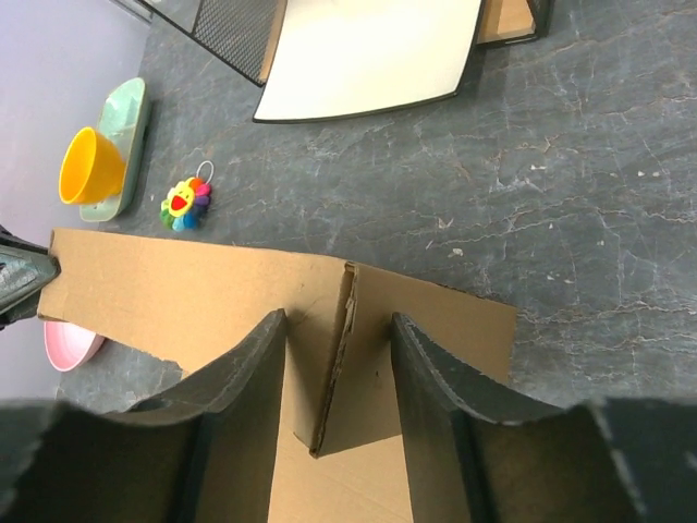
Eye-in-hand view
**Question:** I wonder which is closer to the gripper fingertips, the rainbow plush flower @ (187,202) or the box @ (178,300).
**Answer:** the box

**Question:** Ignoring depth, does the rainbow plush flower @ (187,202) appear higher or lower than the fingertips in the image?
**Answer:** higher

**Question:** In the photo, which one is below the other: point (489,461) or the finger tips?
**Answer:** point (489,461)

